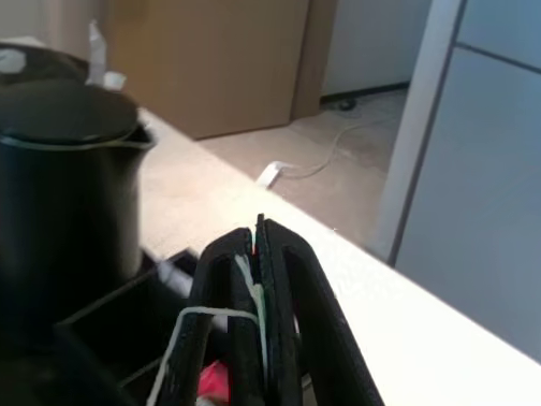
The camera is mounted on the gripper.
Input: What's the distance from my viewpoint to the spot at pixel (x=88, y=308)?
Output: Estimated at 1.6 ft.
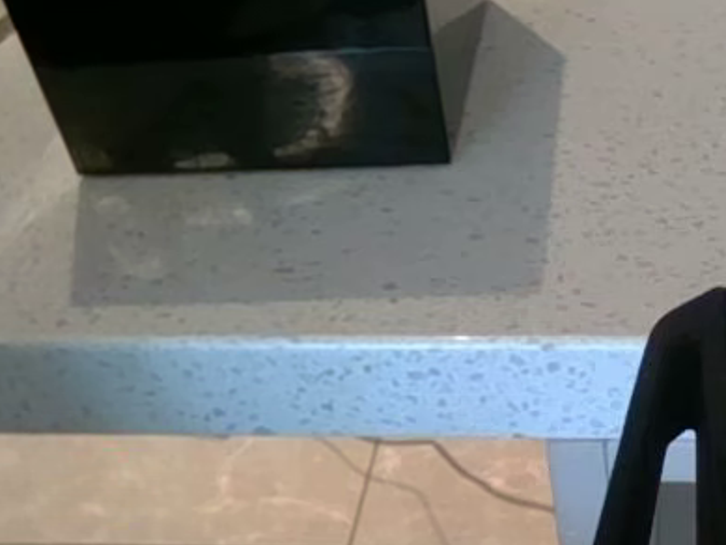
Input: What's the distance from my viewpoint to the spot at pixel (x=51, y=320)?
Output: Estimated at 1.2 ft.
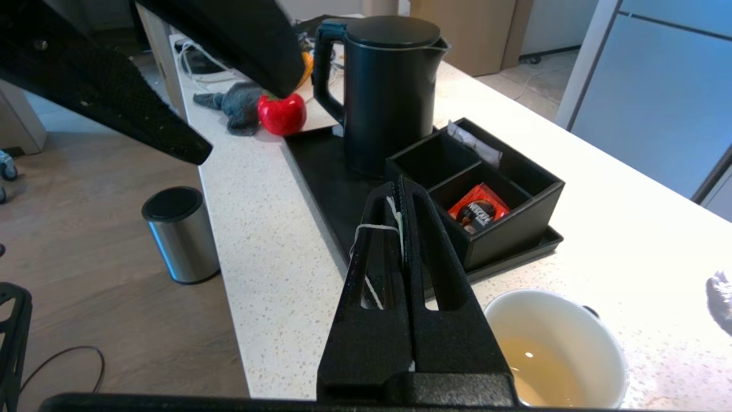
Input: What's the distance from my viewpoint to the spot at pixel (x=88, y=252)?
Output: Estimated at 5.3 ft.
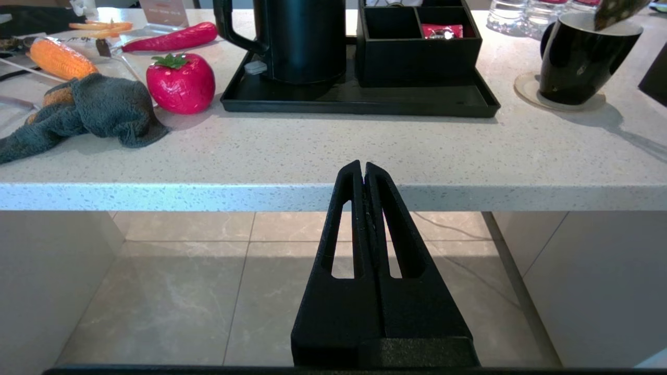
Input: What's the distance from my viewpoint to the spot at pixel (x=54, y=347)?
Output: Estimated at 3.7 ft.
